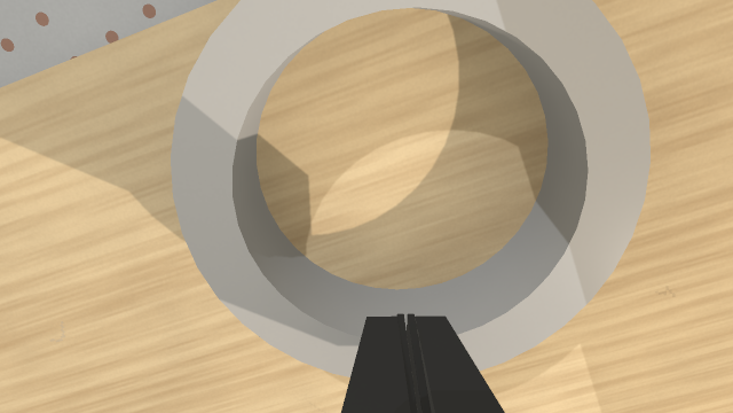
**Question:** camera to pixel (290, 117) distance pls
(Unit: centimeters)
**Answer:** I'd say 12.0 centimeters.

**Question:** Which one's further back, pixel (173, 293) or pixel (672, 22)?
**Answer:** I think pixel (173, 293).

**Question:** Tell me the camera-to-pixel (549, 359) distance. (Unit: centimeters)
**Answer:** Around 14.9 centimeters.

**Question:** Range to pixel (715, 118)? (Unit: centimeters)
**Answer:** The depth is 12.0 centimeters.

